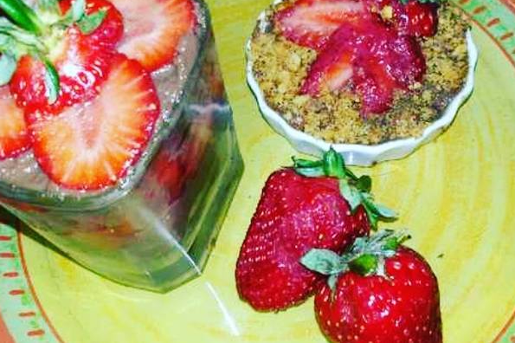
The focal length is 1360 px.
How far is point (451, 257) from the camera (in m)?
0.471
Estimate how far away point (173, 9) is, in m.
0.433
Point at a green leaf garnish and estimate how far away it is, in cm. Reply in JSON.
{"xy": [356, 256], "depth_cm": 43.4}
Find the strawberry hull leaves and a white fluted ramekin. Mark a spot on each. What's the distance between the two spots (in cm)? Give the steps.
Strawberry hull leaves: pixel (346, 185), depth ≈ 44.4 cm
White fluted ramekin: pixel (359, 150), depth ≈ 48.0 cm
Gap in the image plane ≈ 1.3 cm
Depth gap = 48.0 - 44.4 = 3.6 cm
Total distance = √(gap in the image plane² + depth gap²) = √(1.3² + 3.6²) = 3.8 cm
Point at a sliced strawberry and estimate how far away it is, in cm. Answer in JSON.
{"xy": [98, 131], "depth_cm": 40.8}
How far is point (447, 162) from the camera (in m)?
0.493
